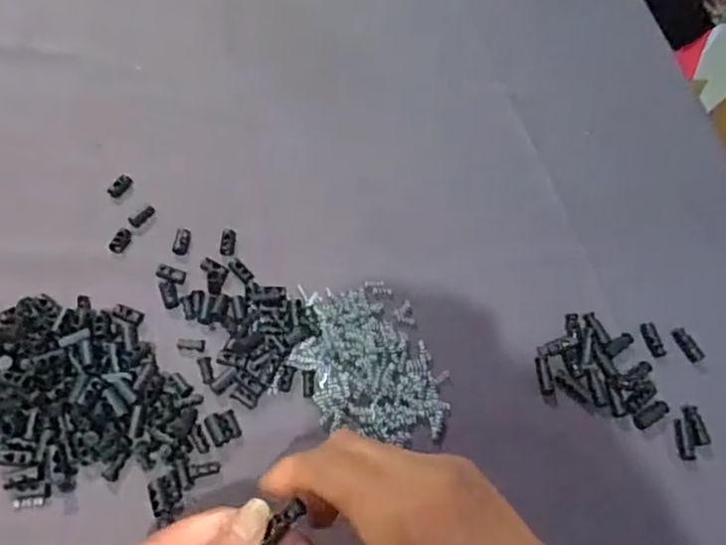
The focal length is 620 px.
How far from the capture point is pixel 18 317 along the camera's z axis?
1.246ft

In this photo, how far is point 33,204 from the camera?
44.6cm

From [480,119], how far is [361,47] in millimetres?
136

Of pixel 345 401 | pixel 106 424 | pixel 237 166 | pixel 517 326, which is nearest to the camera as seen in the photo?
pixel 106 424

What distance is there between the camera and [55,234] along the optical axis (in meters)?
0.431

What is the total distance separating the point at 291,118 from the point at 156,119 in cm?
10.9

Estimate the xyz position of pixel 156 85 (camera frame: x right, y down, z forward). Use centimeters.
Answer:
(-17.5, -15.9, 52.5)

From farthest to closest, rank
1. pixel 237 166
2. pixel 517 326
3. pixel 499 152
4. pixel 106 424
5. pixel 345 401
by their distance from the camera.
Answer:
pixel 499 152 → pixel 237 166 → pixel 517 326 → pixel 345 401 → pixel 106 424

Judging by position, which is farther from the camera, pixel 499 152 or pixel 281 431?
pixel 499 152

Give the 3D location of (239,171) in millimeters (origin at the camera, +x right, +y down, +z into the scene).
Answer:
(-96, -78, 481)

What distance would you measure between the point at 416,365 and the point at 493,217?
15.8cm

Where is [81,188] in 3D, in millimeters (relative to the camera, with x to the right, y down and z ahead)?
(-208, -62, 457)

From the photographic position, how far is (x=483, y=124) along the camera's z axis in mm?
560

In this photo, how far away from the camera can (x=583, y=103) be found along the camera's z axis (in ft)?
1.944

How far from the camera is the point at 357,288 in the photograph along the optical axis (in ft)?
1.425

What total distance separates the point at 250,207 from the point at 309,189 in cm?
5.0

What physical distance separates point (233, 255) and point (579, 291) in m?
0.257

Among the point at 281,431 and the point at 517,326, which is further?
the point at 517,326

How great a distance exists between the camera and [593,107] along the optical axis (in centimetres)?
59.0

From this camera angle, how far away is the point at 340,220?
47.4 centimetres

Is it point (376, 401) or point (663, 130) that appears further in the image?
point (663, 130)

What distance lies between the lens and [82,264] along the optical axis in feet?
1.371

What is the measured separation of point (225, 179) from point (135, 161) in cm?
7.0
